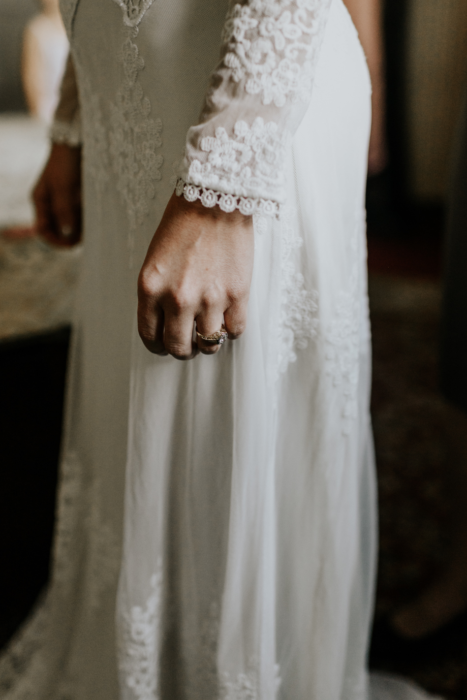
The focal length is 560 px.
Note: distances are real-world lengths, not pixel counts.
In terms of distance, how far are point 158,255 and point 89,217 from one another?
313 millimetres

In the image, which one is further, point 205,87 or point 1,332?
point 1,332

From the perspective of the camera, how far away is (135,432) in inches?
24.1

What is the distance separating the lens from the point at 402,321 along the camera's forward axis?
2.32m

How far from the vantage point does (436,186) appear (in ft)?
11.0

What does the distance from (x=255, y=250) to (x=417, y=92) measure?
122 inches

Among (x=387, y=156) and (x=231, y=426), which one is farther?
(x=387, y=156)

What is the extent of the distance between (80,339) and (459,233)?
639 millimetres

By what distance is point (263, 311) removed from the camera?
579 millimetres

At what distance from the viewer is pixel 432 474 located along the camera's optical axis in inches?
60.1

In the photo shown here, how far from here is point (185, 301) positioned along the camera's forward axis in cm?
46

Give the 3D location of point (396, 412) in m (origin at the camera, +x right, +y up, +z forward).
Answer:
(0.52, -0.20, 1.80)

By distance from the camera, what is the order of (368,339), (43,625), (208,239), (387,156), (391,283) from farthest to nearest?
(387,156)
(391,283)
(43,625)
(368,339)
(208,239)

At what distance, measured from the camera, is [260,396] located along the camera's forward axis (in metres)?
0.58

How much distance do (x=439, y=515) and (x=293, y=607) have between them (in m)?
0.80

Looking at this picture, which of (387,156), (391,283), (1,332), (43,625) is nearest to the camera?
(43,625)

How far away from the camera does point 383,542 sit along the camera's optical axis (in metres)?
1.31

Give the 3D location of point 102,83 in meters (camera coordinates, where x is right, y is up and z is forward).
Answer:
(-0.14, 0.28, 0.60)

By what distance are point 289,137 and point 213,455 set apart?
33 cm

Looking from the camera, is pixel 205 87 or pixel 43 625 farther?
pixel 43 625

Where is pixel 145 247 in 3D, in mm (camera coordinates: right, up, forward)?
(-95, 111, 609)

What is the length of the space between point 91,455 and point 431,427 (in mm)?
1185

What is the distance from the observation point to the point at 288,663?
2.38 ft
